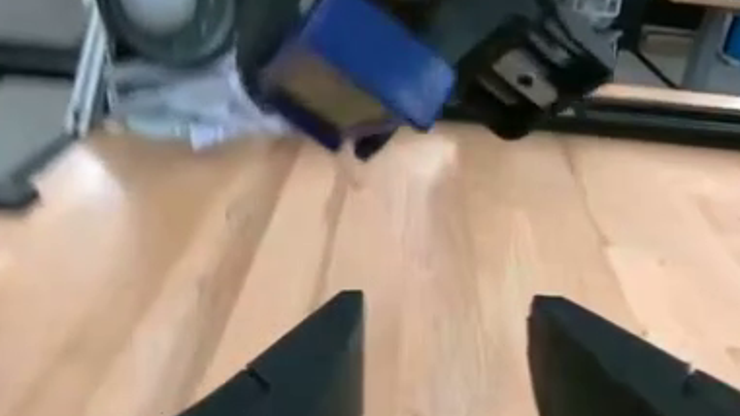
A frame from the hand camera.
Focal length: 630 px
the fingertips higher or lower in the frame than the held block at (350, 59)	Lower.
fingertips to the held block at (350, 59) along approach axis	0.045 m.
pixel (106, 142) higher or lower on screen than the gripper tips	Higher.
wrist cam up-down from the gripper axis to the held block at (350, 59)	Up by 0.037 m.
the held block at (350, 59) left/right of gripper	Left.
